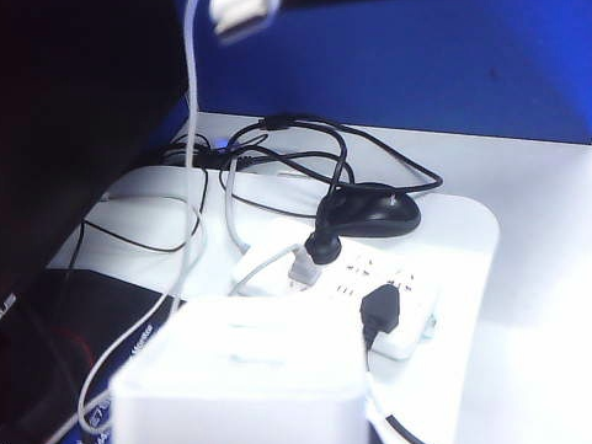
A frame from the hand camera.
- Which one is closer up, the spot at pixel <324, 367> or the spot at pixel <21, 187>? Answer in JSON.
- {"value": "spot at pixel <324, 367>"}
- Tell me the depth offset from the spot at pixel <244, 5> to the spot at pixel <12, 321>. In cm, please. No need to be exact. Answer in JSON.
- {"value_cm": 37}
- What's the camera depth reading for the spot at pixel <499, 397>, in cm? No need to be exact. Answer in JSON.
- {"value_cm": 51}
- Estimate depth: the spot at pixel <90, 378>. In cm, please. No need to be exact. Answer in JSON.
- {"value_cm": 49}
